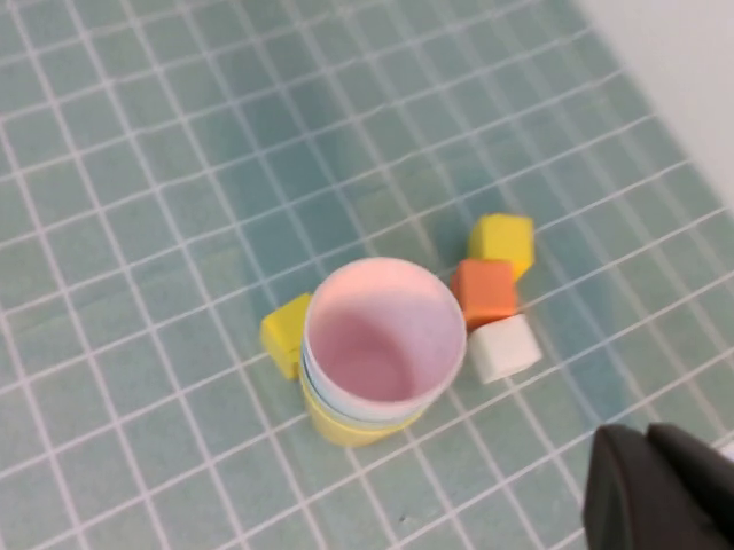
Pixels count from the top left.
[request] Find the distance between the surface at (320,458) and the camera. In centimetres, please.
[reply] 43.5 cm
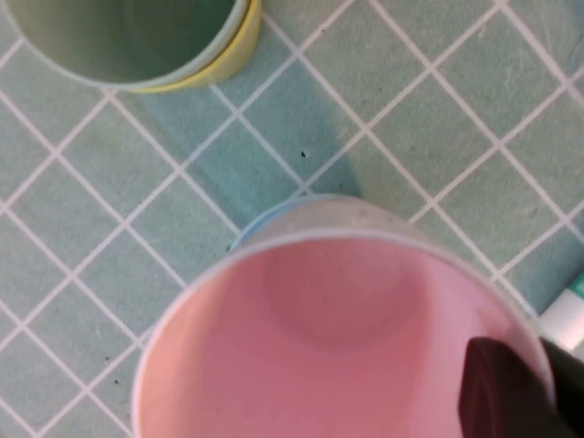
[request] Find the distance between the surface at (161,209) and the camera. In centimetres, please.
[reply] 27.9 cm
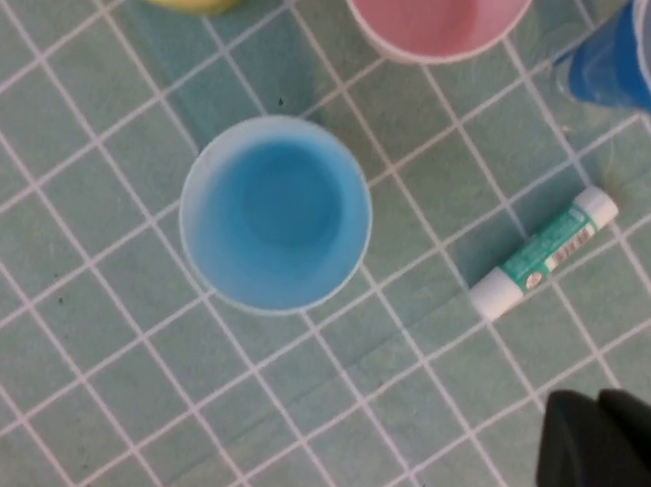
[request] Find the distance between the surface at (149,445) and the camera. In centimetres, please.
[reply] 37.4 cm
